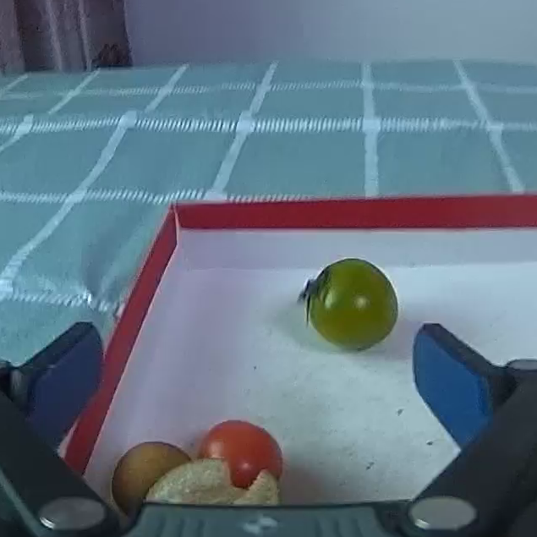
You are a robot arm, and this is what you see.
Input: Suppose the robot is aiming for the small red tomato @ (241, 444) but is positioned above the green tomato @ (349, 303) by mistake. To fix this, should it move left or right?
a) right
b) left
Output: b
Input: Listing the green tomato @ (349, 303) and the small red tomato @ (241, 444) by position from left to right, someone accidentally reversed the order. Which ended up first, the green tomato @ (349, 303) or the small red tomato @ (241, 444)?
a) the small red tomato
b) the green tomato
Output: b
